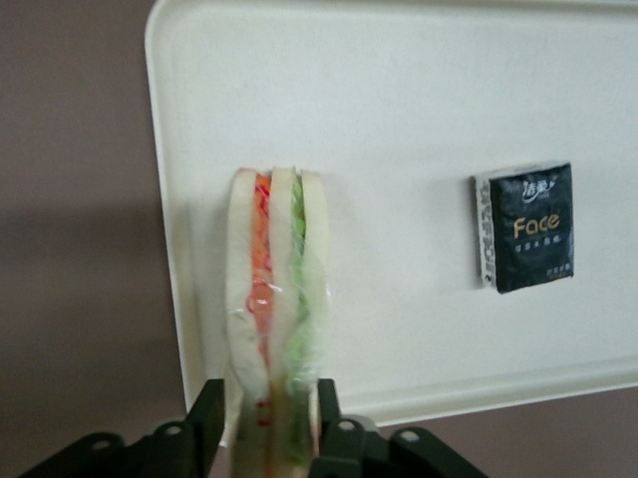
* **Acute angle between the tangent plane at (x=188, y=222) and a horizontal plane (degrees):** 2°
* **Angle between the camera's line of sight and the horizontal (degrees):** 75°
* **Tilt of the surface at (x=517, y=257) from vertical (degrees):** 88°
